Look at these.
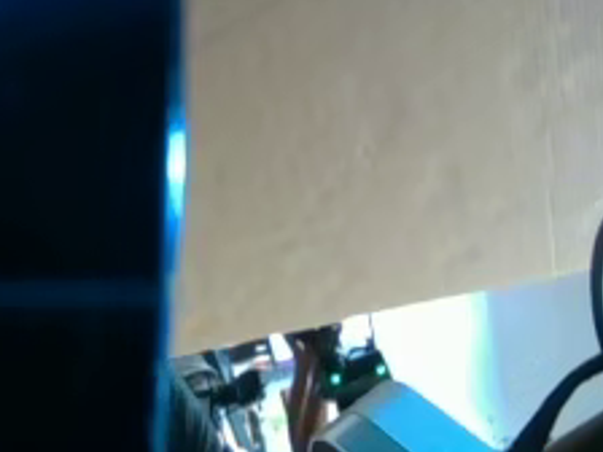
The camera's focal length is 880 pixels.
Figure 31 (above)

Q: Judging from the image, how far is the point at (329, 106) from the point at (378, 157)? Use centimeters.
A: 7.8 cm
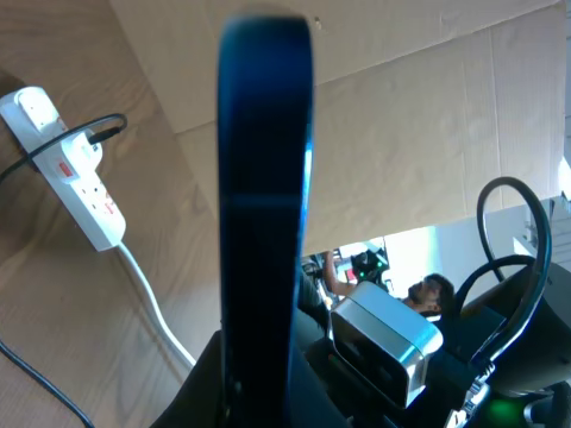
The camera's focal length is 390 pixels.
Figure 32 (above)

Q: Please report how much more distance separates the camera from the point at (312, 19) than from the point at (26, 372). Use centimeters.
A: 41.2 cm
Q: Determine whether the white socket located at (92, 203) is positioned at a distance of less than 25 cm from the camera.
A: no
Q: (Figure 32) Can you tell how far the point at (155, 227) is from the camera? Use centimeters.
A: 65.5 cm
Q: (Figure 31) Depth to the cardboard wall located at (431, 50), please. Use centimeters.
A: 89.1 cm
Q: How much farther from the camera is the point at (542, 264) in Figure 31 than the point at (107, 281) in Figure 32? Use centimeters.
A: 54.6 cm
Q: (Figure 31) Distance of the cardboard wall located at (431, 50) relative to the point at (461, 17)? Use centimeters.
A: 3.8 cm
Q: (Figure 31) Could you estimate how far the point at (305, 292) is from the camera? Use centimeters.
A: 102.1 cm
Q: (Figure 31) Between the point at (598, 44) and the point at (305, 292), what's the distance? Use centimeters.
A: 37.9 cm
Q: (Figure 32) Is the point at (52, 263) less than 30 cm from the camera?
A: no
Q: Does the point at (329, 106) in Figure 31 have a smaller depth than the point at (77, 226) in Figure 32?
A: no
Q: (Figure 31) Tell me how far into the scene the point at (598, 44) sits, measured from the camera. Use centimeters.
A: 90.5 cm
